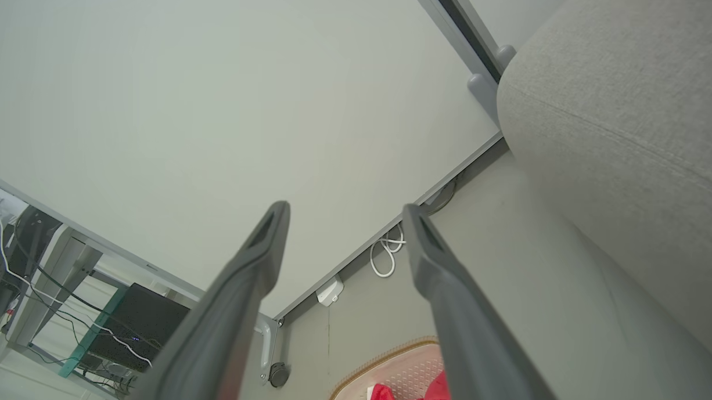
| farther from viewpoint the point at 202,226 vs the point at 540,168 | the point at 202,226 |
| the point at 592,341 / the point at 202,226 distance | 838 millimetres |
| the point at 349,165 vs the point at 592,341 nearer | the point at 592,341 |
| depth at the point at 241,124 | 622 millimetres |
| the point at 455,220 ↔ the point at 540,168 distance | 417 millimetres |
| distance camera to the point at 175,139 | 621 millimetres |
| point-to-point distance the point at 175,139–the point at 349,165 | 402 millimetres |
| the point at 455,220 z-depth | 749 millimetres |
